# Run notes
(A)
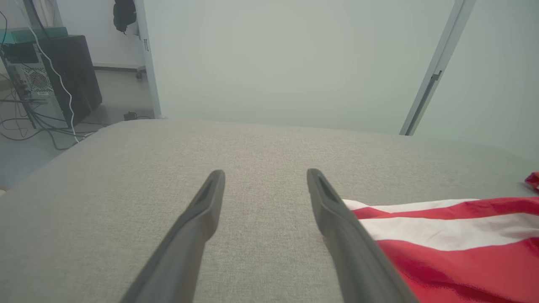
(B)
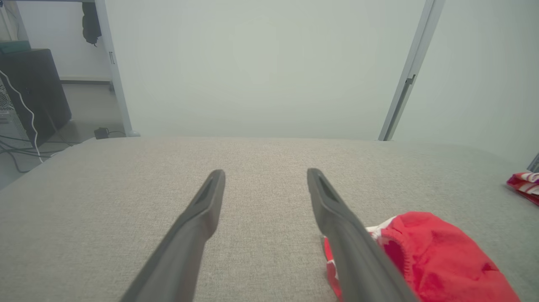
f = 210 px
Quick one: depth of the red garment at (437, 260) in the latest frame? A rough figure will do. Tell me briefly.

I'd say 170 mm.

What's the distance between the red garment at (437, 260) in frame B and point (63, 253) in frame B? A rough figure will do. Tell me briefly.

I'd say 350 mm.

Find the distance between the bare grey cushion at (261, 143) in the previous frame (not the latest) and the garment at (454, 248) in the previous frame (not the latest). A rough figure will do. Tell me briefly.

My estimate is 313 mm.

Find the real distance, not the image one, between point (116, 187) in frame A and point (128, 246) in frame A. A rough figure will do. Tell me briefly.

approx 102 mm

